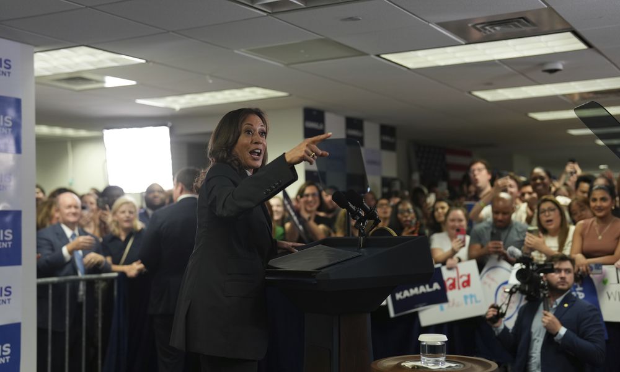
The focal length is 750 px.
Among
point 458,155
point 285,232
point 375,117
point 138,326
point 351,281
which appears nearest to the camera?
point 351,281

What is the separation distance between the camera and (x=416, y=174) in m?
14.1

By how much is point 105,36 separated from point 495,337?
3.50 m

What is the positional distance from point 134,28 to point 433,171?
1076cm

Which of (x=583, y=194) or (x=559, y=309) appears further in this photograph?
(x=583, y=194)

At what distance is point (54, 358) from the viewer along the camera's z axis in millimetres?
5430

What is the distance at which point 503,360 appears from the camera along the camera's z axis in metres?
4.70

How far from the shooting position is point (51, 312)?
5258 millimetres

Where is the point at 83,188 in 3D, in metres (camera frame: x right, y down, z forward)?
(-3.70, 0.05, 12.27)

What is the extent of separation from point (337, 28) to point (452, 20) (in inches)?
32.8

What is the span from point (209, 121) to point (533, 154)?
11.0 m

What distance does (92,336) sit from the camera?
18.2ft

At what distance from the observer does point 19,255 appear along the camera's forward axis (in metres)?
5.13

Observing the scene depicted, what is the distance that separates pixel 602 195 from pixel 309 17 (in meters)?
2.31

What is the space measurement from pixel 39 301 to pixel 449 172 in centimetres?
1208

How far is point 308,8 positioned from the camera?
4961mm

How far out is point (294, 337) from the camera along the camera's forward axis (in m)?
3.81

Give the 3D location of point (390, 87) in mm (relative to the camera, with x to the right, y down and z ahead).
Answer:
(894, -1093, 8297)

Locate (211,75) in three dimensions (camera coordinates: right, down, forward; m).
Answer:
(-0.97, -1.08, 7.36)

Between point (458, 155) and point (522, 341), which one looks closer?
point (522, 341)

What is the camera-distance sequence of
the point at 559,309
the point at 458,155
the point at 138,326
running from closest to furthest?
the point at 559,309 < the point at 138,326 < the point at 458,155

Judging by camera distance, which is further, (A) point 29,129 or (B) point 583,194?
(B) point 583,194

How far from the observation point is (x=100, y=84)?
777cm
